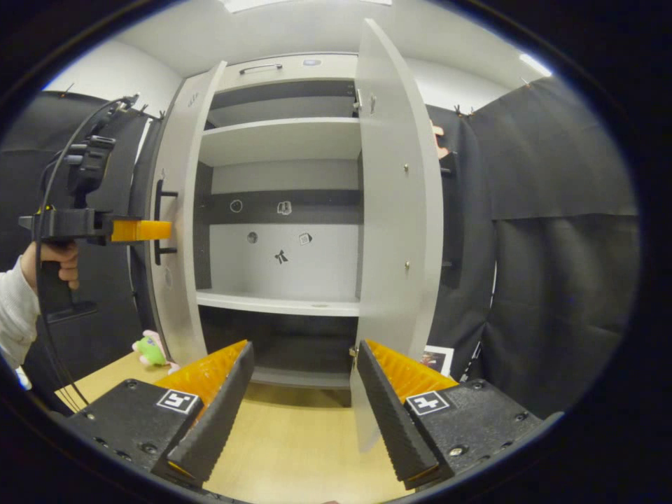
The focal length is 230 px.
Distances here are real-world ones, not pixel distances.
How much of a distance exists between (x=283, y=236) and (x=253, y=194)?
0.183 m

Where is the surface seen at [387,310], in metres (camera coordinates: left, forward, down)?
(-0.058, 0.235, 0.072)

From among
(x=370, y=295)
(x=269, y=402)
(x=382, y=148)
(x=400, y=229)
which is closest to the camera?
(x=400, y=229)

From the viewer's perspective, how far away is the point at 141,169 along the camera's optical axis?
0.773m

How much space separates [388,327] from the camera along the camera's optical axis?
0.733 feet

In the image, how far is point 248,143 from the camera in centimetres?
47.1

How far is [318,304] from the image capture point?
19.09 inches

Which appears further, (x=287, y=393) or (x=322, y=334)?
(x=322, y=334)

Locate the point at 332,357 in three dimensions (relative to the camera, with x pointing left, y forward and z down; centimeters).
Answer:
(0.0, 63.8, 37.6)

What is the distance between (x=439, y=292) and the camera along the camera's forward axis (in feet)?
3.226

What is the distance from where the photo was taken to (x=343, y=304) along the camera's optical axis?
48.4 centimetres

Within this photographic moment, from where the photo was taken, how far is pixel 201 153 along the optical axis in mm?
491

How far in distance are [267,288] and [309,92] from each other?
686mm

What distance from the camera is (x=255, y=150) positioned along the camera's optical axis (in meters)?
0.530

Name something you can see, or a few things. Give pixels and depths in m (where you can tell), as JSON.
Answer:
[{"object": "small plush toy", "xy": [150, 350], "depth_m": 0.516}, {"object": "pale grey shoe cabinet", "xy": [283, 140], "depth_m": 0.479}, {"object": "wooden floor", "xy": [290, 442]}]

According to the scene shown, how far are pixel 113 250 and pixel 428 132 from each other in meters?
1.283

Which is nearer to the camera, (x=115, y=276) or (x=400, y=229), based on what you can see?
(x=400, y=229)

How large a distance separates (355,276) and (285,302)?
262 millimetres
